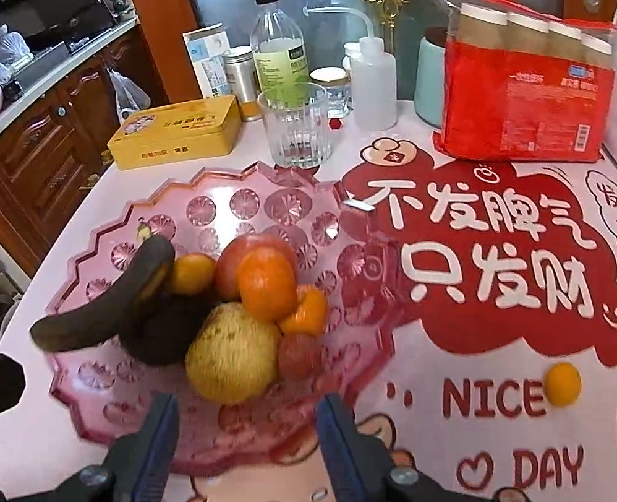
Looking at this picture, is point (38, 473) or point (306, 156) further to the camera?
point (306, 156)

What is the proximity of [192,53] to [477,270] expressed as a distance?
0.50m

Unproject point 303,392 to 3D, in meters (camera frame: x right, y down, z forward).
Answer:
(-0.002, 0.089, 0.229)

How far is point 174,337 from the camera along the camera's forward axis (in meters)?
0.26

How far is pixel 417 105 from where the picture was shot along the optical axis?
525mm

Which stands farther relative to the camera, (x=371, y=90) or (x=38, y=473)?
(x=371, y=90)

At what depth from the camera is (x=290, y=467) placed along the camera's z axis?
9.08 inches

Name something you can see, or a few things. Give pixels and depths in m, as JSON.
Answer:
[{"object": "pink bowl", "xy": [98, 374], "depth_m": 0.242}, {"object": "table", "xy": [499, 441], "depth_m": 0.229}]

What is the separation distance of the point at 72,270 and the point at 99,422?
0.494 feet

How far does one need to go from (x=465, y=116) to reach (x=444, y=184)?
0.297 ft

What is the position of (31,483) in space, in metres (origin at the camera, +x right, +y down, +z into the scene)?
(-0.233, 0.196, 0.213)

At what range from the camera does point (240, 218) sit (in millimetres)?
356

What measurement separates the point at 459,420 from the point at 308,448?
0.373 feet

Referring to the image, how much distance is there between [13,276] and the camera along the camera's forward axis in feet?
3.52

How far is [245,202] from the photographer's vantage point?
355mm

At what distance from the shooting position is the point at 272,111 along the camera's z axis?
41.2 cm

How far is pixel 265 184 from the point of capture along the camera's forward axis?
1.142 ft
